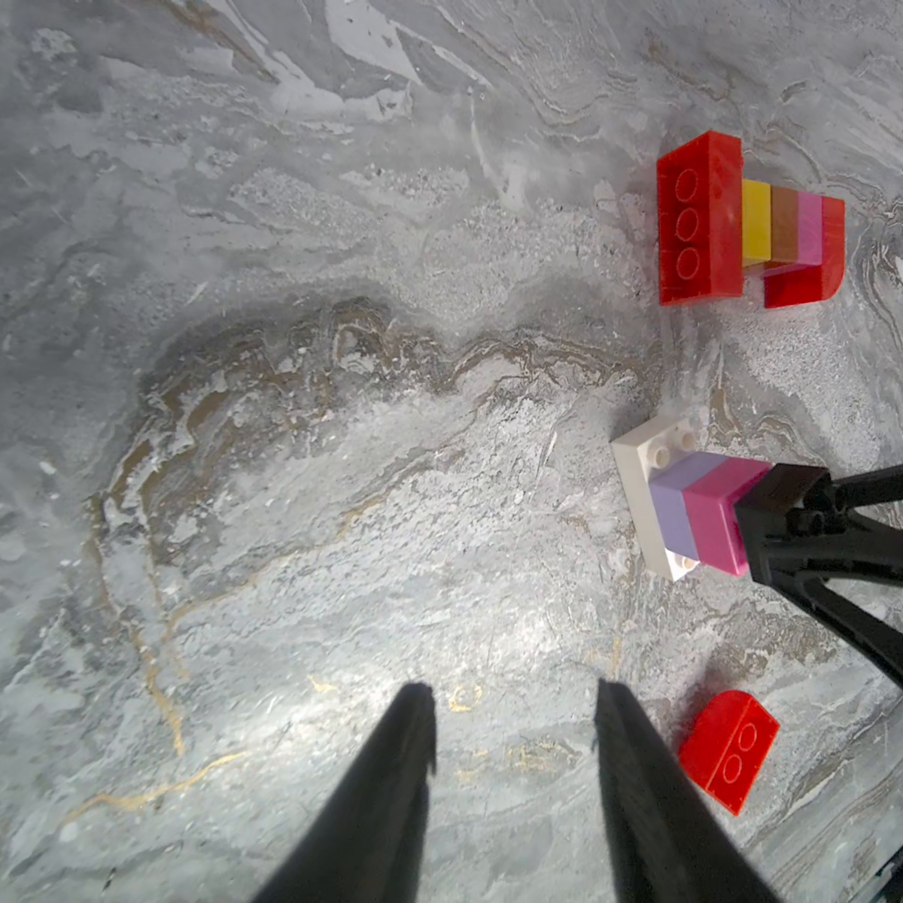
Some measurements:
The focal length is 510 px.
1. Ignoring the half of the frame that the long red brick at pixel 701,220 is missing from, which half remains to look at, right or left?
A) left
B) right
B
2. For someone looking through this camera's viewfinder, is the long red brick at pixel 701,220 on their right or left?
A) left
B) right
B
